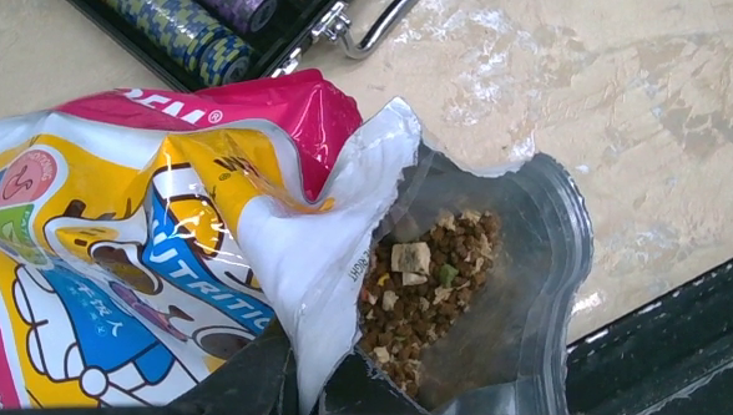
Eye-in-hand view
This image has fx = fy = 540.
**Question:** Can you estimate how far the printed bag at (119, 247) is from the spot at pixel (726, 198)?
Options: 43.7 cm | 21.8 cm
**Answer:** 43.7 cm

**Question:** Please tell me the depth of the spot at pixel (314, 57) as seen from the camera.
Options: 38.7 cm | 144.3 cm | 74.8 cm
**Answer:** 38.7 cm

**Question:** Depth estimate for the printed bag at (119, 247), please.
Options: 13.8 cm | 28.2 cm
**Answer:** 13.8 cm

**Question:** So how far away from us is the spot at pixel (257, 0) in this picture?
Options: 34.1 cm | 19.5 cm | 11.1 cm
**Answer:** 34.1 cm

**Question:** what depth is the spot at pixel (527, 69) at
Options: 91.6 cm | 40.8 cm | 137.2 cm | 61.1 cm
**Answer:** 40.8 cm

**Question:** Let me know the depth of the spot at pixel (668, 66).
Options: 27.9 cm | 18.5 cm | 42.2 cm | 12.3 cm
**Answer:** 42.2 cm

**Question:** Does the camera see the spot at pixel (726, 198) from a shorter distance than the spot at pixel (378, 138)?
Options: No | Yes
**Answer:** No

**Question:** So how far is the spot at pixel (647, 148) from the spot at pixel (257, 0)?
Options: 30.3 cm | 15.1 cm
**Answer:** 30.3 cm

